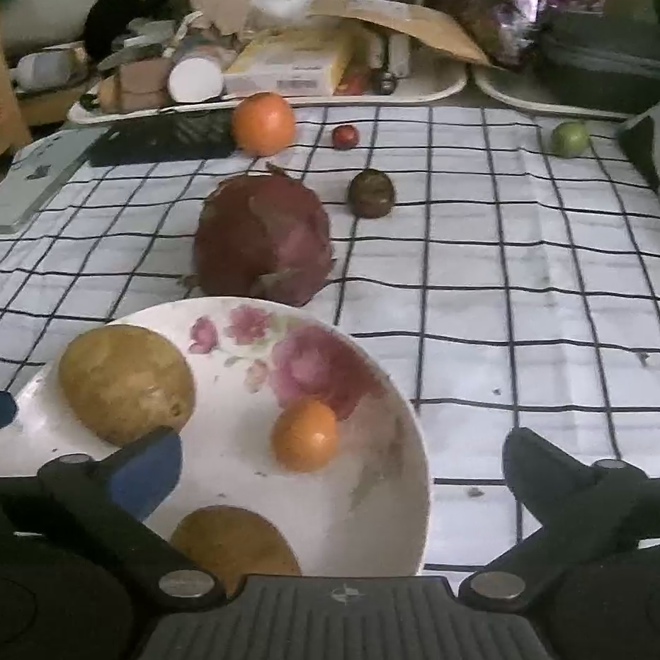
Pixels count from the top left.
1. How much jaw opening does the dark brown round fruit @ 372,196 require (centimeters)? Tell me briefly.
I'd put it at 3.1cm.
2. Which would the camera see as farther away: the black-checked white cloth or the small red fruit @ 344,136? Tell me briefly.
My answer is the small red fruit.
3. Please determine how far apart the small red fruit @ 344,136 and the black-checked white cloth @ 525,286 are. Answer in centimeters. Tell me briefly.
It's about 19.6cm.
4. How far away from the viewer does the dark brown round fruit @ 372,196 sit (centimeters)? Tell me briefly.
33.4cm.
